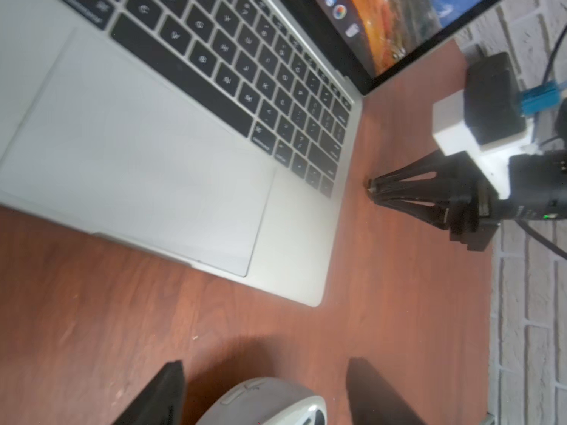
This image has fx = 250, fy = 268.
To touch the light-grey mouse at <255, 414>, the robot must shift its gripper 1 cm to the left, 7 cm down and 2 cm forward.
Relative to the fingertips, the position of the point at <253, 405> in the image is lower.
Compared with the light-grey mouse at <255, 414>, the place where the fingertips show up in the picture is higher.
